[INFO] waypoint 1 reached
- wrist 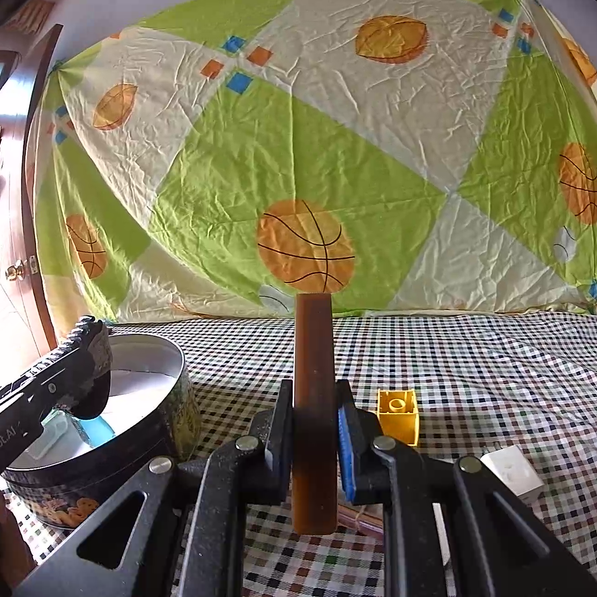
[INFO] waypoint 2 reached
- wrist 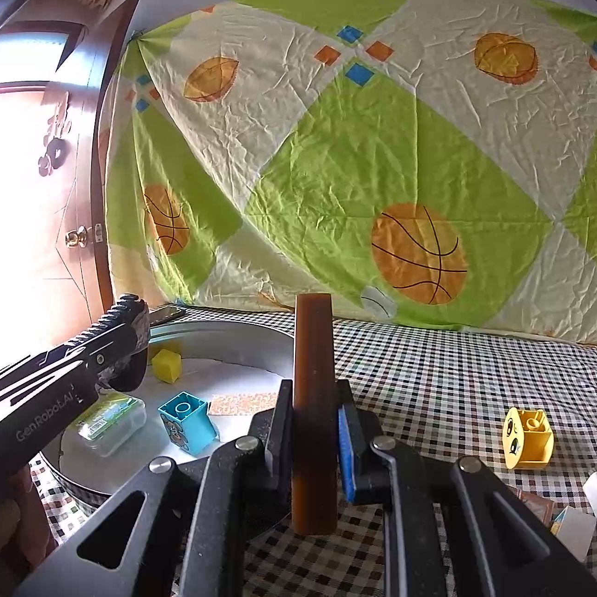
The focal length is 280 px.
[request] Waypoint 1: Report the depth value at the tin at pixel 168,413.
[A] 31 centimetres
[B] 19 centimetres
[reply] B
